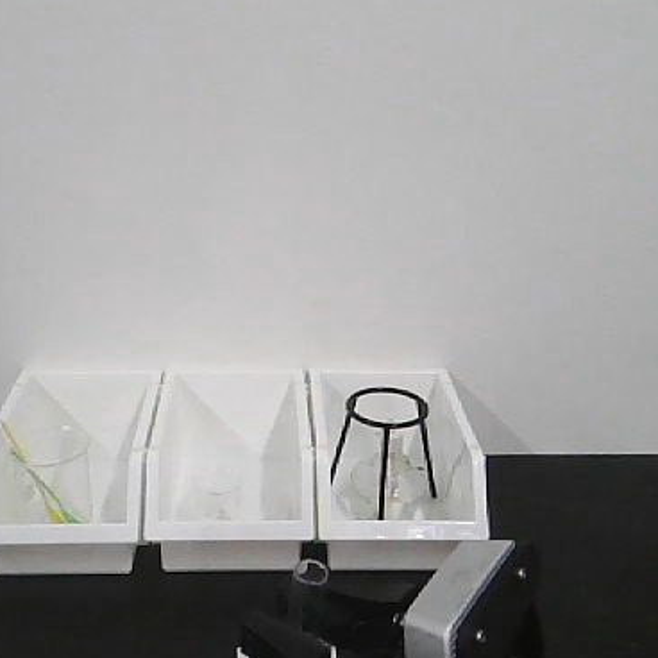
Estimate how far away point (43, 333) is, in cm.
95.2
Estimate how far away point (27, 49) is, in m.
0.840
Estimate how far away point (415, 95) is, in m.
0.861
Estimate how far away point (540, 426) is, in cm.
101.0
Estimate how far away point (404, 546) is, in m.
0.808
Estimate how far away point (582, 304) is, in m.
0.957
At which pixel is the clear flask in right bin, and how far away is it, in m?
(358, 490), 0.941 m
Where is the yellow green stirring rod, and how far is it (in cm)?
(56, 506), 90.1 cm
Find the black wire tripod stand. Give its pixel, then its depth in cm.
(353, 415), 98.1 cm
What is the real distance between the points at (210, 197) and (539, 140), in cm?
33.7
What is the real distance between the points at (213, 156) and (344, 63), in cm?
15.5
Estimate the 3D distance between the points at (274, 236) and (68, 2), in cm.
29.6
